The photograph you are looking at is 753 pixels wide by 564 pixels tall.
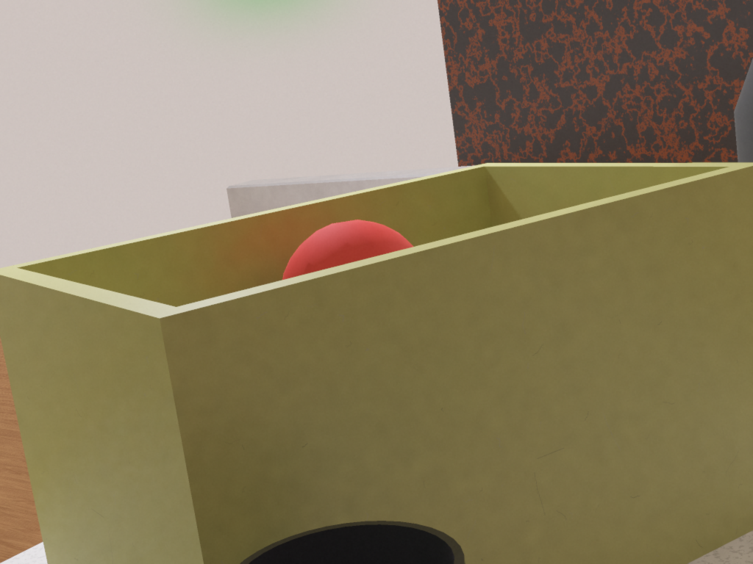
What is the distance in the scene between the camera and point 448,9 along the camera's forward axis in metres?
5.943

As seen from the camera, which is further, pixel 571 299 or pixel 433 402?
pixel 571 299

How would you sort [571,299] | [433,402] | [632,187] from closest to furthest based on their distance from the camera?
[433,402] < [571,299] < [632,187]

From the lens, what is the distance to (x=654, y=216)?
1.627ft

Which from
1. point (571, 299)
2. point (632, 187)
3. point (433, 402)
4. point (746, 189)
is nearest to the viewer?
point (433, 402)

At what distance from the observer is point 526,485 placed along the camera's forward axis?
0.468 m

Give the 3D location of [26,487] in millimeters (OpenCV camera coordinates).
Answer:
(-966, 567, 3223)

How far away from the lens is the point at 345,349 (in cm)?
41.5

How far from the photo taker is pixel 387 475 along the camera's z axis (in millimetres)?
430

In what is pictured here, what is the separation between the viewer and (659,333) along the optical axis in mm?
504

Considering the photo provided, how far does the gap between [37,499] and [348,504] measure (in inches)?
8.07

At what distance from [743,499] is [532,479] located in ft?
0.438

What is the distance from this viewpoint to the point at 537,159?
222.58 inches

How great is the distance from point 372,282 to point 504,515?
115 mm

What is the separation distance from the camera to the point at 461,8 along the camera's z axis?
19.233 ft

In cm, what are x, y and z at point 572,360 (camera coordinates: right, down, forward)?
(8.0, 3.2, 47.6)

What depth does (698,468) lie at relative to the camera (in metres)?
0.525

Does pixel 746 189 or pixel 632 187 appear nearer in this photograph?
pixel 746 189

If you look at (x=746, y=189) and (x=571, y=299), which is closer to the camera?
(x=571, y=299)

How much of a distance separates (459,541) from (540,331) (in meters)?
0.088

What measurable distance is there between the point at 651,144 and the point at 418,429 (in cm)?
479.0

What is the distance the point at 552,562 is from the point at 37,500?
24.7cm

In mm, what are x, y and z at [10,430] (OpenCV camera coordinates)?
(-1191, 485, 3805)
